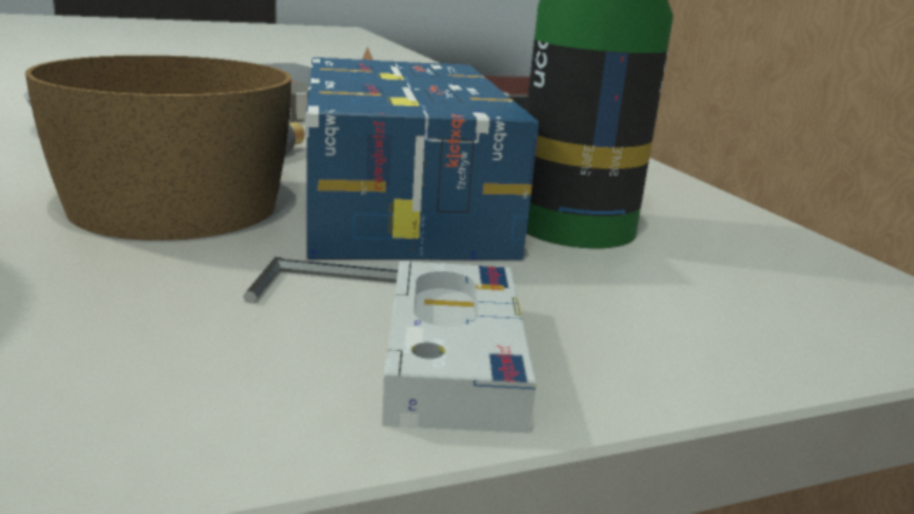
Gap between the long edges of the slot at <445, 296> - 1.9 cm
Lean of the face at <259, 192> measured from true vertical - 11 degrees
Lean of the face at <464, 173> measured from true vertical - 0 degrees
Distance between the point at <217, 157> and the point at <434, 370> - 14.9 cm
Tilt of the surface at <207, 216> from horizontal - 78 degrees
